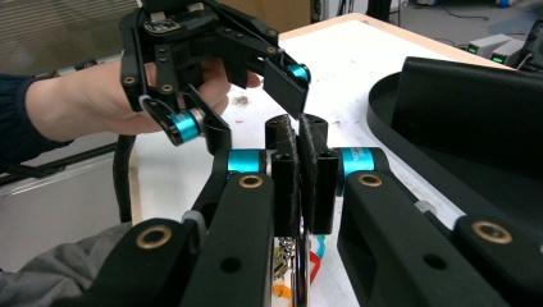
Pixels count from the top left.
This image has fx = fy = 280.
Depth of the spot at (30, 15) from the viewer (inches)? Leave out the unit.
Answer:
59.6
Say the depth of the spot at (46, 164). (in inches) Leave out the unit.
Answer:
52.6
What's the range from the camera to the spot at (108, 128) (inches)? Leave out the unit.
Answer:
9.9
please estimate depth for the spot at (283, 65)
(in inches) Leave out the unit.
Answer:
6.8
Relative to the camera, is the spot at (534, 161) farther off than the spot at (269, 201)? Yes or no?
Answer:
Yes.
